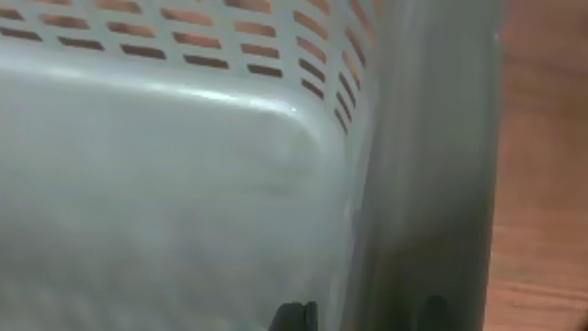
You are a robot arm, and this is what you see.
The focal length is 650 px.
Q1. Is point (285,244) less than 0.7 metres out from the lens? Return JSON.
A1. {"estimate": true}

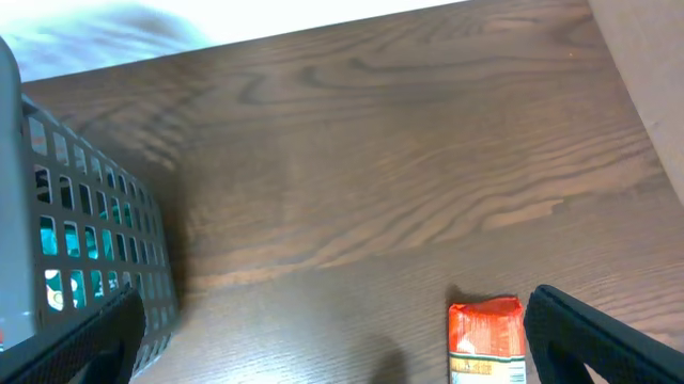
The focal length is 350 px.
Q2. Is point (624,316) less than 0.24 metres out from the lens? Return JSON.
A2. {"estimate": false}

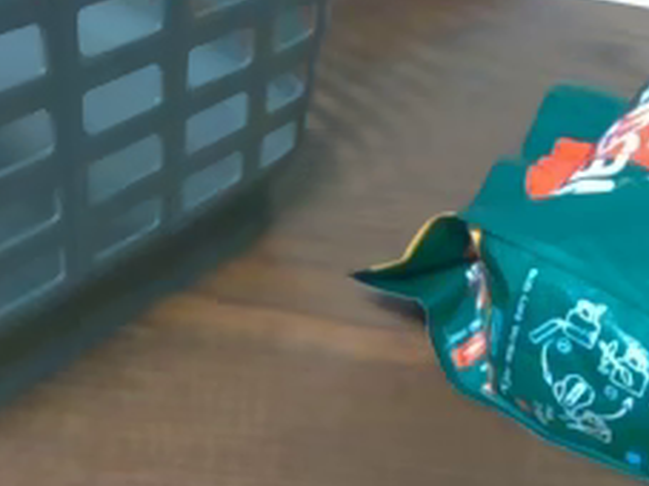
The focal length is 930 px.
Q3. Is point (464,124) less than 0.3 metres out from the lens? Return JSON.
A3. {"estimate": false}

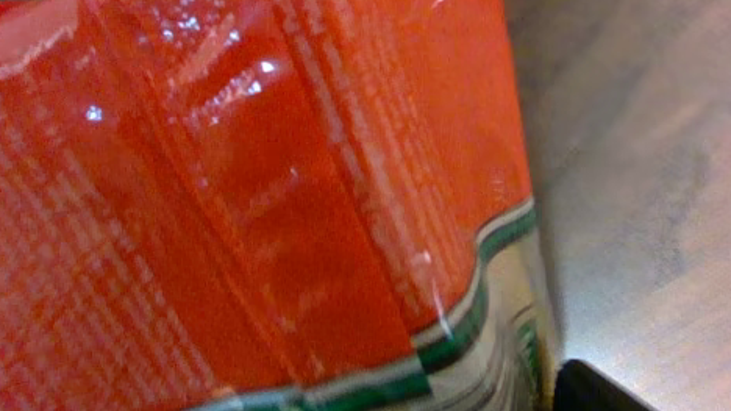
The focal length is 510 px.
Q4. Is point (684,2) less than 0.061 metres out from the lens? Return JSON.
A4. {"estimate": false}

